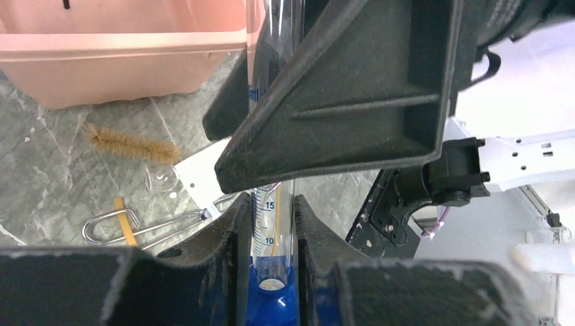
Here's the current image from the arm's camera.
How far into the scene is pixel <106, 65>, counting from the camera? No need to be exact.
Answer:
0.22 metres
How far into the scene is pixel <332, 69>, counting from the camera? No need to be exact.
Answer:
0.09 metres
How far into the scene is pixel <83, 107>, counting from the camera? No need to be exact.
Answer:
0.31 metres
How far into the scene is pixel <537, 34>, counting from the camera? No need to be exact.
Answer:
0.49 metres
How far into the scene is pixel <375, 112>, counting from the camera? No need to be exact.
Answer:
0.10 metres
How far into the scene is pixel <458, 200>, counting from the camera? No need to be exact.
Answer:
0.38 metres
